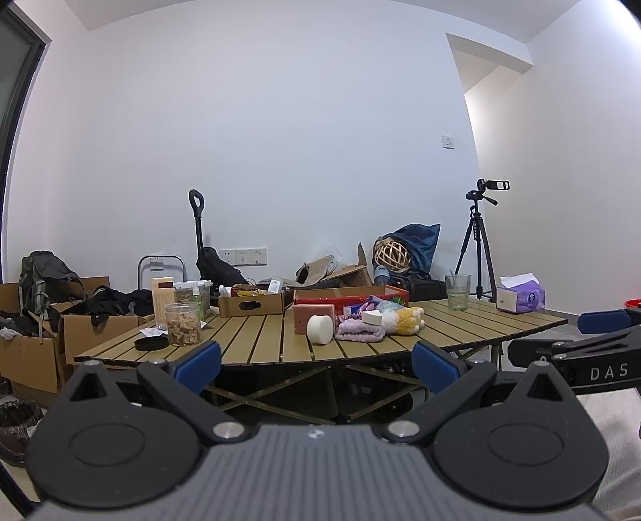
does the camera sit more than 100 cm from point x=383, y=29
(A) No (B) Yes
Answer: B
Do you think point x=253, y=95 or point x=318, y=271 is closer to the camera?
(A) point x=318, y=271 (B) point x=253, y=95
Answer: A
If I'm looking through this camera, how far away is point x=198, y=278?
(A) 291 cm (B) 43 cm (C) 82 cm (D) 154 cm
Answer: D
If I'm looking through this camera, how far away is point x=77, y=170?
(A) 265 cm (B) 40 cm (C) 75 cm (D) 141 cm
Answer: D
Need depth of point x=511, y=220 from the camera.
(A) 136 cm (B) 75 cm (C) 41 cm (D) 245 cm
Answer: D
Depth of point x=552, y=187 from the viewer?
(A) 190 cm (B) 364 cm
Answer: A
